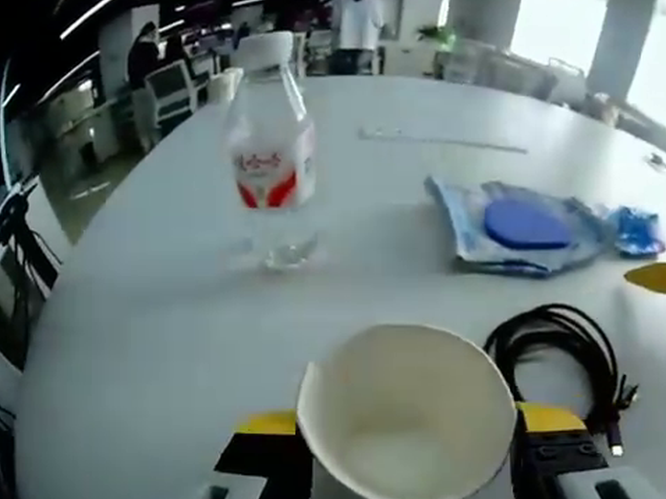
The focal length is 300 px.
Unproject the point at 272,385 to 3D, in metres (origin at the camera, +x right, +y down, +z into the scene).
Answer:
(-0.042, 0.084, 0.173)

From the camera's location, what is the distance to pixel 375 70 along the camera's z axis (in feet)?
8.442

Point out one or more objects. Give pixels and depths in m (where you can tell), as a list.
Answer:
- white paper cup (406,395): 0.093 m
- blue tissue pack (638,232): 0.240 m
- clear water bottle (270,148)
- white table (135,317)
- thin pale strip (442,140): 0.435 m
- coiled black cable (562,343)

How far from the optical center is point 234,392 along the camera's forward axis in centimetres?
17.1

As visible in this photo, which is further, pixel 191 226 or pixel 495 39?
pixel 495 39

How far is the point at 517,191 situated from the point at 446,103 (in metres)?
0.433

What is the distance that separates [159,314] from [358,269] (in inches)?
7.07

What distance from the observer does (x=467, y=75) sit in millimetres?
2427

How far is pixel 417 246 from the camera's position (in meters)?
0.254

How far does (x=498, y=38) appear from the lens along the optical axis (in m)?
3.076

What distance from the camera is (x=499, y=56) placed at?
1158 mm

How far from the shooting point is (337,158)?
15.38 inches

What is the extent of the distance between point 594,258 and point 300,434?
1.088 ft

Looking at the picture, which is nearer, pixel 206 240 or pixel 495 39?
pixel 206 240

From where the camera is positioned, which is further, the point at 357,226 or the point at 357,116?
the point at 357,116

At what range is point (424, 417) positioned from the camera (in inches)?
3.43

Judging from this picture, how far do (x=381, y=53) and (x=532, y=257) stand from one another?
3.016 metres

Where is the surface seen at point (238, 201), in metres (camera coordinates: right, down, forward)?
(-0.111, -0.057, 0.330)
